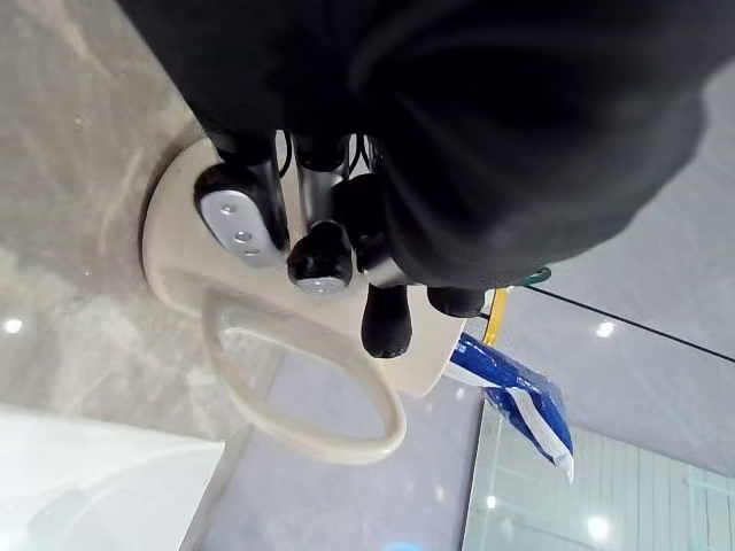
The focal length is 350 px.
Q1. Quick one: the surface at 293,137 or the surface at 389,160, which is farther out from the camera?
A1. The surface at 293,137

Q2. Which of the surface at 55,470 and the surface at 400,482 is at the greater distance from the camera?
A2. The surface at 400,482

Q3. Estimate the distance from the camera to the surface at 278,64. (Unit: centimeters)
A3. 6 cm

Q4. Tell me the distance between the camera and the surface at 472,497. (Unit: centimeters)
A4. 43 cm

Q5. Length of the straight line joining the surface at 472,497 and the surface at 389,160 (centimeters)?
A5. 48 cm

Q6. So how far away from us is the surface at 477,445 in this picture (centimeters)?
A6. 46 cm

